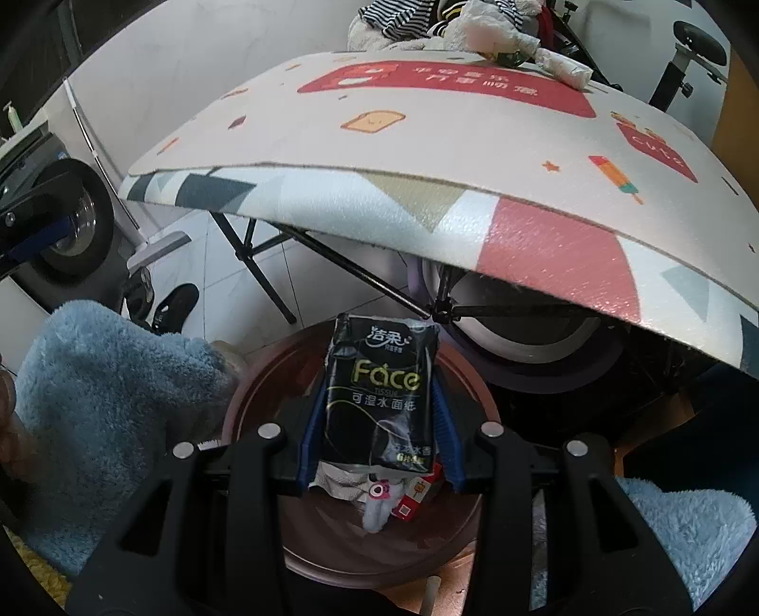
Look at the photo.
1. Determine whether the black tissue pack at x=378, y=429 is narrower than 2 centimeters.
no
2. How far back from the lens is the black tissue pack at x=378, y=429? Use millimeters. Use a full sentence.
Along the camera's viewing axis, the black tissue pack at x=378, y=429 is 94 millimeters out.
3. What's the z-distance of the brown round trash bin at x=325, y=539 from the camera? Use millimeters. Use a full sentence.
The camera sees the brown round trash bin at x=325, y=539 at a depth of 241 millimeters.
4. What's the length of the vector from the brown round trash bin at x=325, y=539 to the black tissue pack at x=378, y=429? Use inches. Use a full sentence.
The Euclidean distance from the brown round trash bin at x=325, y=539 to the black tissue pack at x=378, y=429 measures 10.6 inches.
